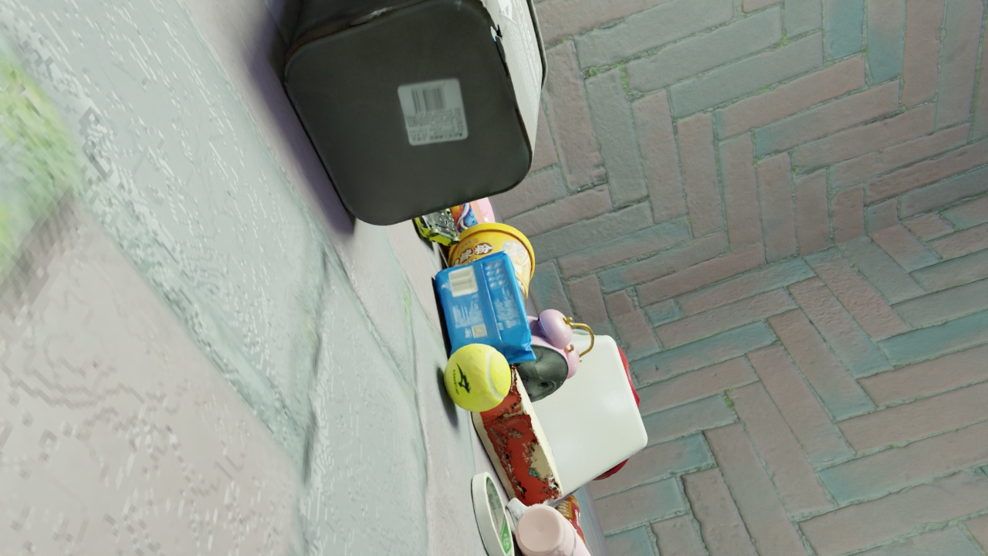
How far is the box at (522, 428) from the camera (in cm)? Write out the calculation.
Edge pixels: (512, 372), (562, 495)
Physical size ~ 15.7 cm
Size in pixels = sqrt((562 - 512)**2 + (495 - 372)**2) = 133 px
Focal length ~ 710 px
Depth = focal length * physical size / size in pixels = 710 * 15.7 / 133 = 83.8 cm
